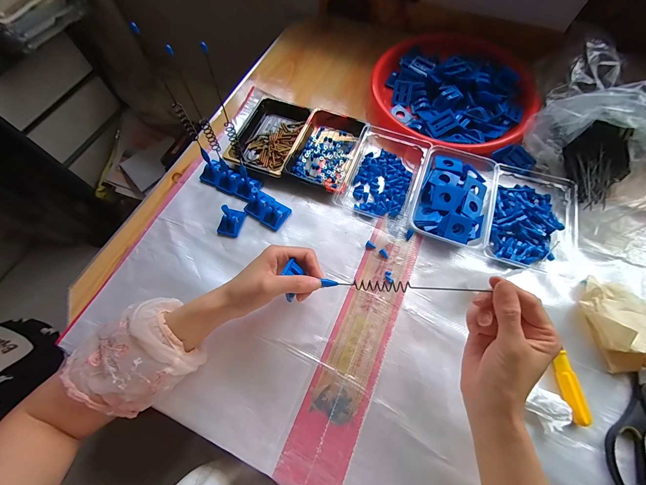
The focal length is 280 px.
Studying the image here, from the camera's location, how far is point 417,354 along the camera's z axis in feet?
1.20

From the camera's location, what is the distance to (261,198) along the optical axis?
1.476 feet

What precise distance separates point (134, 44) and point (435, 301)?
1211 millimetres

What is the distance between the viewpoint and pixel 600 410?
0.34 metres

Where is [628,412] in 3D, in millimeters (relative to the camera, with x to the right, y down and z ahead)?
(364, 203, 334)

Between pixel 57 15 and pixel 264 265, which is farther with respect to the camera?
pixel 57 15

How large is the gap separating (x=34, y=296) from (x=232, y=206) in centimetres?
151.8

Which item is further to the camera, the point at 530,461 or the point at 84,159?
the point at 84,159

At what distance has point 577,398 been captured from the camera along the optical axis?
0.33 metres

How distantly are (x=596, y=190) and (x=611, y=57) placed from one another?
0.21 meters

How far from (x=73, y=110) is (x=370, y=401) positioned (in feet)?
4.02

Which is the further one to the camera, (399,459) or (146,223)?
(146,223)

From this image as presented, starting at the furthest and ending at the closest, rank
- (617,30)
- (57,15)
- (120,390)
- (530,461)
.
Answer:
1. (57,15)
2. (617,30)
3. (120,390)
4. (530,461)

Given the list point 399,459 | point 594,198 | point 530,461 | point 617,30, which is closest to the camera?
point 530,461

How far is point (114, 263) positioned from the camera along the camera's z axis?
427mm

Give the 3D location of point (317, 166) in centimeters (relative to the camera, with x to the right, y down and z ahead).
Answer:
(-1.0, -13.2, 49.0)

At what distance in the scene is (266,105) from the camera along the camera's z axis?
54.1cm

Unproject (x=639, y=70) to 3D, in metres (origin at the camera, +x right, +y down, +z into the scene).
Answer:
(0.603, -0.328, 0.534)

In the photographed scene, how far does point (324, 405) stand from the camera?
341 millimetres

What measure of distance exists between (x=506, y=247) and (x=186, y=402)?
1.581 feet

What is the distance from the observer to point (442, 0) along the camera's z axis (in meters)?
0.59

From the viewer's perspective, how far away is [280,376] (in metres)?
0.36

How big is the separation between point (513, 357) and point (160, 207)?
51.1cm
